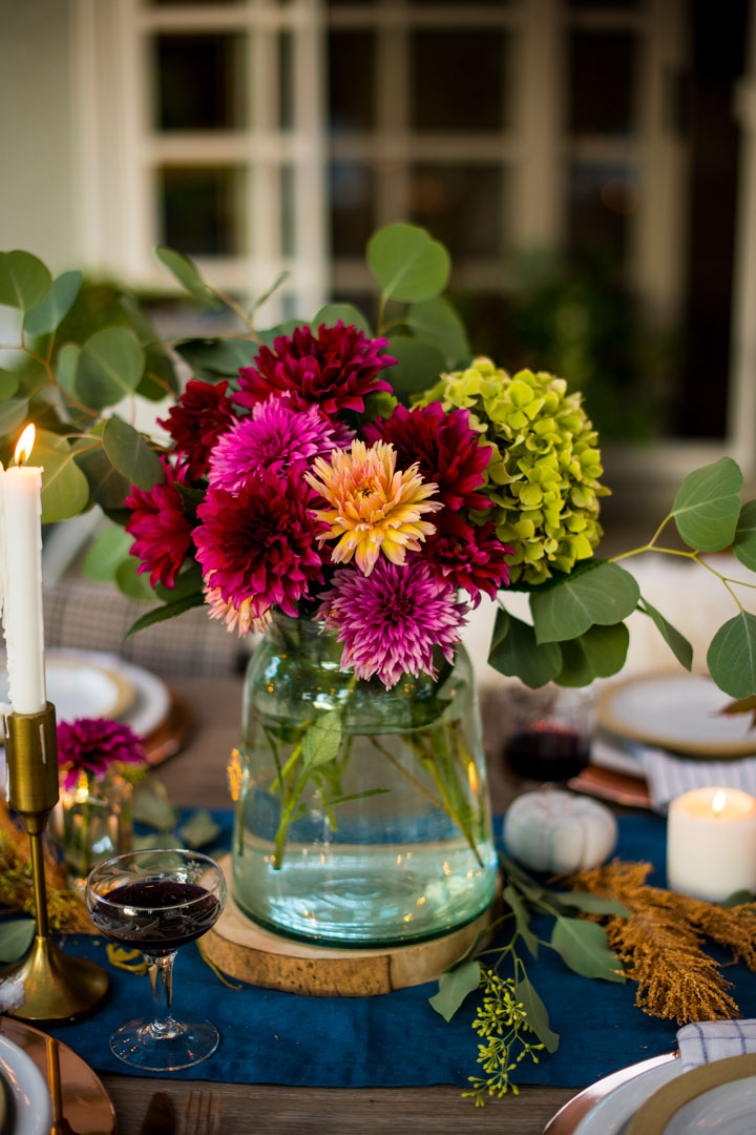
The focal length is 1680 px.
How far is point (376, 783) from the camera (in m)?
1.18
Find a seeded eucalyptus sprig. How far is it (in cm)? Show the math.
Position in the image: (516, 989)
Endpoints: (464, 1095), (570, 891)
Size in pixels = √((570 − 464)² + (1095 − 891)²) = 230 px
Physical size ≈ 16.3 cm
Distance = focal length × physical size / size in pixels = 1680 × 16.3 / 230 = 119.1 cm
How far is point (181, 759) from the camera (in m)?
1.61
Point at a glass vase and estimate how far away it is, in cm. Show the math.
Position in the image: (358, 797)
Endpoints: (299, 620), (403, 942)
Size in pixels = √((403 − 299)² + (942 − 620)²) = 338 px
Physical size ≈ 24.0 cm
Distance = focal length × physical size / size in pixels = 1680 × 24.0 / 338 = 119.3 cm
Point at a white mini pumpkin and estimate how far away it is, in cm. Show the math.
Position in the image: (559, 831)
Endpoints: (504, 827), (615, 836)
Size in pixels = √((615 − 504)² + (836 − 827)²) = 111 px
Physical size ≈ 8.9 cm
Distance = focal length × physical size / size in pixels = 1680 × 8.9 / 111 = 134.7 cm
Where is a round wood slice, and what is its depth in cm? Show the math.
Position in the image: (328, 962)
Endpoints: (203, 952), (482, 944)
Size in pixels = √((482 − 203)² + (952 − 944)²) = 279 px
Physical size ≈ 19.9 cm
Distance = focal length × physical size / size in pixels = 1680 × 19.9 / 279 = 119.8 cm
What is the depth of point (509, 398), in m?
1.15
